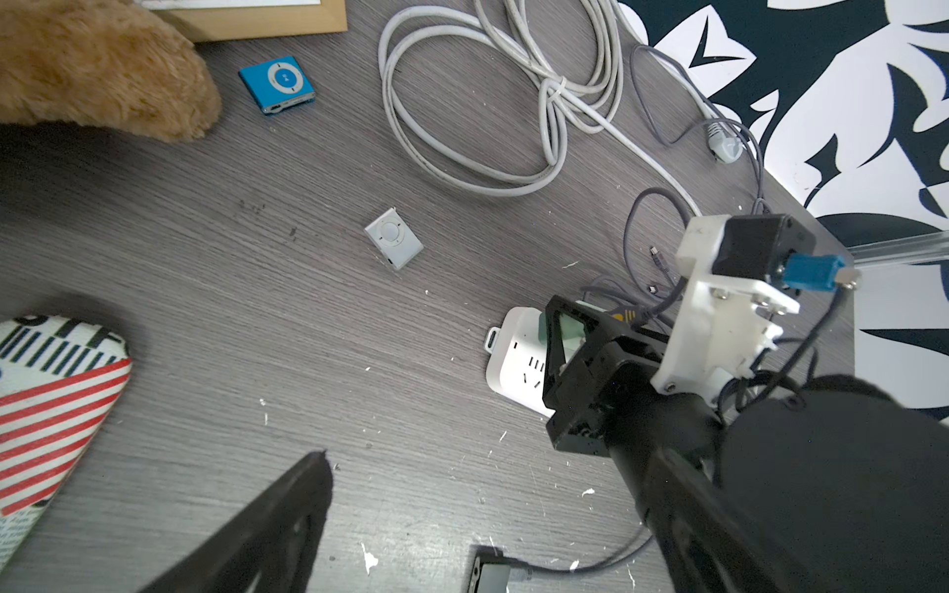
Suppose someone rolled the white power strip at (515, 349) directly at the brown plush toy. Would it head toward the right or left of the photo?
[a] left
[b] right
a

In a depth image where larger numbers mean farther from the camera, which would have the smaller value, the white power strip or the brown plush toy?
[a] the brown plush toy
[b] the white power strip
a

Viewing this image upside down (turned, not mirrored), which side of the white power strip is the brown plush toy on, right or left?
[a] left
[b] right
b

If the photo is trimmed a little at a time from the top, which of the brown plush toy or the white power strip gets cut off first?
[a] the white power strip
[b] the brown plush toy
b

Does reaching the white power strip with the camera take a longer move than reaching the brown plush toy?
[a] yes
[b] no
a

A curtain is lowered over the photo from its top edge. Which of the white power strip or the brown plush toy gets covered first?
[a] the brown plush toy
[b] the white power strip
a

